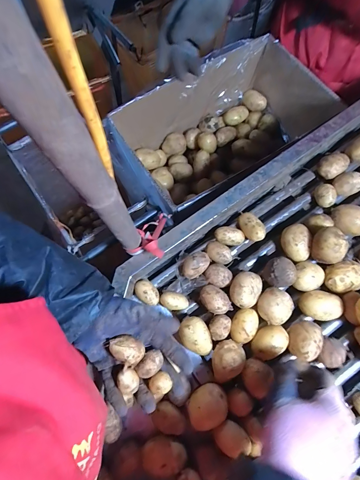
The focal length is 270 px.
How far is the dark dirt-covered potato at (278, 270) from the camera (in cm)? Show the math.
Endpoints: (260, 272), (297, 272)
Actual span ≈ 5.8 cm
Span in the image = 297 − 260 = 37 px
Distance from the camera = focal length × actual span ÷ span in the image = 270 × 5.8 ÷ 37 = 42.3 cm
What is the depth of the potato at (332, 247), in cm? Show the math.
Endpoints: (311, 245), (349, 245)
Actual span ≈ 5.8 cm
Span in the image = 349 − 311 = 38 px
Distance from the camera = focal length × actual span ÷ span in the image = 270 × 5.8 ÷ 38 = 41.2 cm
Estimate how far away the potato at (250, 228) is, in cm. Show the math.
Endpoints: (242, 213), (261, 240)
Actual span ≈ 5.6 cm
Span in the image = √((261 − 242)² + (240 − 213)²) = 33 px
Distance from the camera = focal length × actual span ÷ span in the image = 270 × 5.6 ÷ 33 = 45.8 cm
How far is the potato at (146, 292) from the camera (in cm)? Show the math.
Endpoints: (147, 280), (147, 304)
Actual span ≈ 3.9 cm
Span in the image = 304 − 280 = 24 px
Distance from the camera = focal length × actual span ÷ span in the image = 270 × 3.9 ÷ 24 = 43.9 cm
